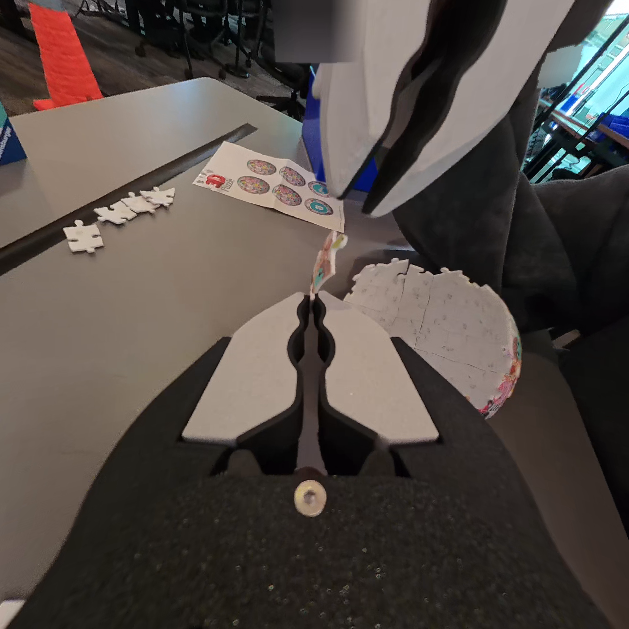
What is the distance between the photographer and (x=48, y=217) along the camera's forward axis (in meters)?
0.244

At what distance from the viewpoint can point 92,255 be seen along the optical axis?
23.6cm

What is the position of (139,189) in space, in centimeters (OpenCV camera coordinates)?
(-20.2, -14.4, 30.4)

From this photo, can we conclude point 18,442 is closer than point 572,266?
Yes

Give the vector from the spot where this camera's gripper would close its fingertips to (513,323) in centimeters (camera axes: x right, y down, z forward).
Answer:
(11.7, 1.5, 1.0)

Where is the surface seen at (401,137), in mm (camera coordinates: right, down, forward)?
(30, -60, 89)

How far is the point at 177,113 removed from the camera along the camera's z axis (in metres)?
0.434

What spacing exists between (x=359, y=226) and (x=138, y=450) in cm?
40.4

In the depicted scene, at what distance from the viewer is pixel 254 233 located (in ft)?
1.055

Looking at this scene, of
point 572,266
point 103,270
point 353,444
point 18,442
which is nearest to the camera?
point 353,444

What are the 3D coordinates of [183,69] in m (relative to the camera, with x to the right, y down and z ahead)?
(-1.121, -2.103, 2.266)

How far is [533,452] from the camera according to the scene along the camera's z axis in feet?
0.865

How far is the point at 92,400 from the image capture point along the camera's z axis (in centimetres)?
17.4

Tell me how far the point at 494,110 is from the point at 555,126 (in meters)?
4.038

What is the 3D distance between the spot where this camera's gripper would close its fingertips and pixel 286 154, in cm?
43.5

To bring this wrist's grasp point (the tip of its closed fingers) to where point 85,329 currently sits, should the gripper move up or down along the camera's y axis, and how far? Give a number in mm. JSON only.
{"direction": "down", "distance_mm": 21}

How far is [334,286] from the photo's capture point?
31.2 centimetres

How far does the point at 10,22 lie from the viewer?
1637mm

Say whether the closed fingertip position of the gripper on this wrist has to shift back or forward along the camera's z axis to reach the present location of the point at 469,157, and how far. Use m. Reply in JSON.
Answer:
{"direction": "forward", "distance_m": 0.067}

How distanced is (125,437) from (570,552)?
341 millimetres

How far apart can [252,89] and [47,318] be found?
320.2cm

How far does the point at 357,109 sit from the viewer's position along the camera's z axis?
7.5cm

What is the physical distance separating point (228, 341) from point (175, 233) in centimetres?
24.0

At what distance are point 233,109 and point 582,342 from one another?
0.695m

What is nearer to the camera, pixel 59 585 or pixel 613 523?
pixel 59 585

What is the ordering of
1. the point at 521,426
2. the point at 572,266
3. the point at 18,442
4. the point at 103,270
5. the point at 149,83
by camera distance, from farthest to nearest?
the point at 149,83 → the point at 572,266 → the point at 521,426 → the point at 103,270 → the point at 18,442

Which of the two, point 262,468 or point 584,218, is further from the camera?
point 584,218
